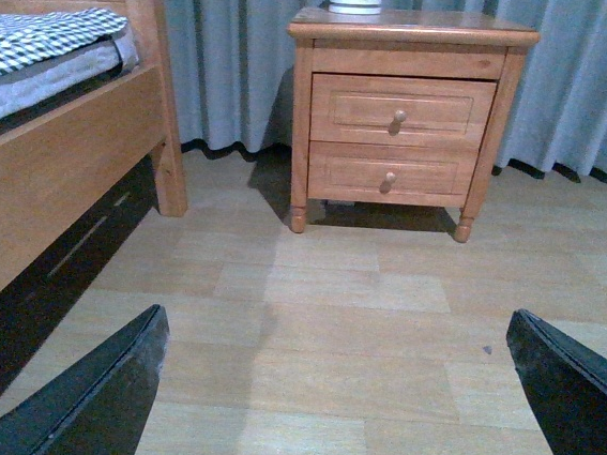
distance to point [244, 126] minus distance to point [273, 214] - 173 millimetres.
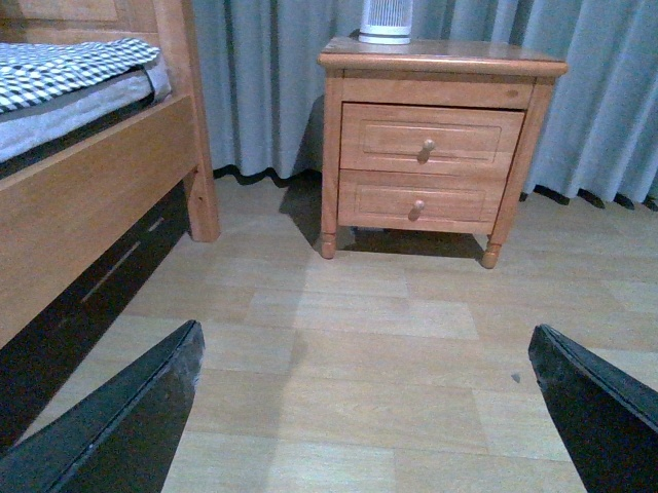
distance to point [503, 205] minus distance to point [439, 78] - 124 millimetres.
